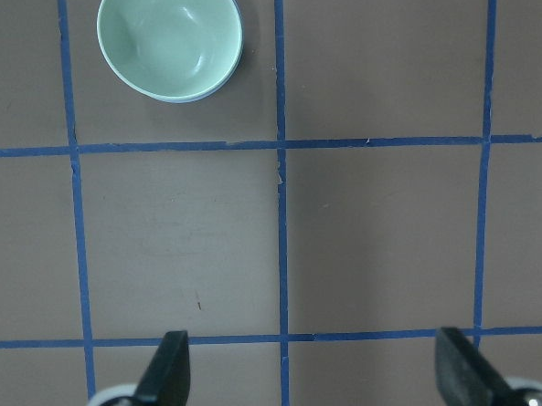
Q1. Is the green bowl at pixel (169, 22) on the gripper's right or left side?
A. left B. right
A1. A.

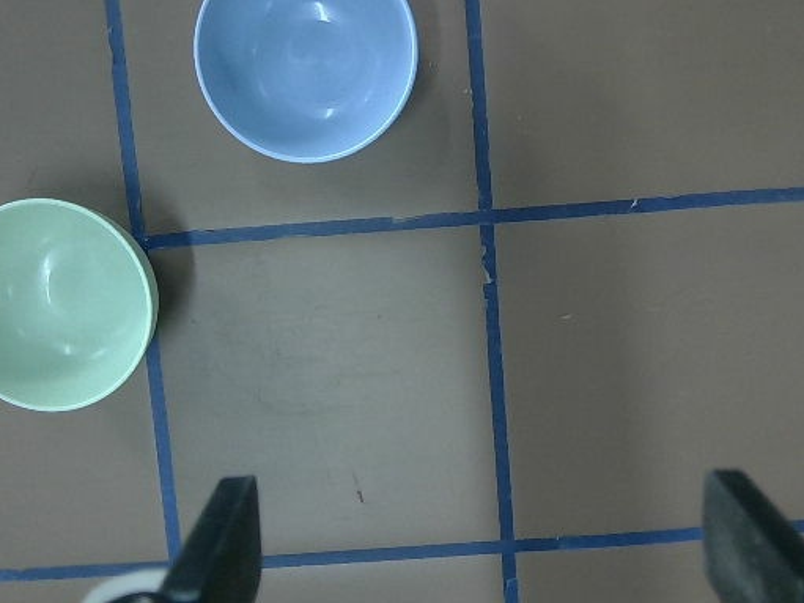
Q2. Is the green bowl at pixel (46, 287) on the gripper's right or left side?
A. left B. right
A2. A.

